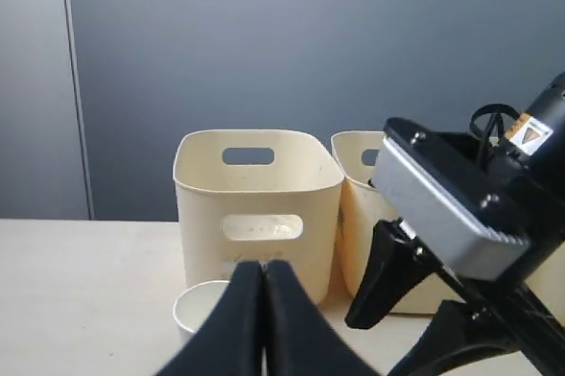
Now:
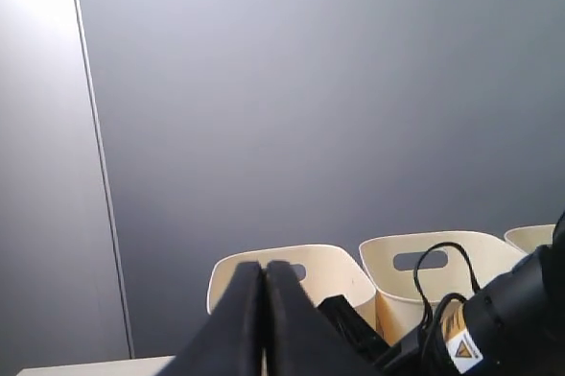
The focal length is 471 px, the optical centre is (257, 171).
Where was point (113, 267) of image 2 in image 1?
[75, 132]
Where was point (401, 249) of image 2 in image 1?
[371, 145]
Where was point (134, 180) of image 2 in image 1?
[101, 43]
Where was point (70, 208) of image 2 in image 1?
[29, 64]
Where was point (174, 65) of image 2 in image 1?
out of view
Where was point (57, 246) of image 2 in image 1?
[14, 103]
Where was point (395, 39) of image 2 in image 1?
out of view
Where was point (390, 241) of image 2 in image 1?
[362, 136]
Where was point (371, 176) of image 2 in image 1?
[352, 70]
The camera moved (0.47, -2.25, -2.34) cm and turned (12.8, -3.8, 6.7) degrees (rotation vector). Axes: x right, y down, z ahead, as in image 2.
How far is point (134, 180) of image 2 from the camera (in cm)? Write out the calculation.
Match in image 1: (101, 43)
Lens distortion: small
With the camera's turn undone = (101, 43) rotated by (-12.8, 3.8, -6.7) degrees = (132, 169)
Disparity in y = 169 - 180 = -11 px
Pixels from centre = 169 - 171 = -2 px
Depth = (focal length * move down - pixels from centre * move ahead) / disparity = (471 * (-2.25) - (-2) * (-2.34)) / (-11) = (-1059.75 - 4.68) / (-11) = -1064.43 / (-11) = 96.8 cm
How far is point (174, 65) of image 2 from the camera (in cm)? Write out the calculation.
Match in image 1: out of view, so can't triangulate
Depth ≈ 90.8 cm
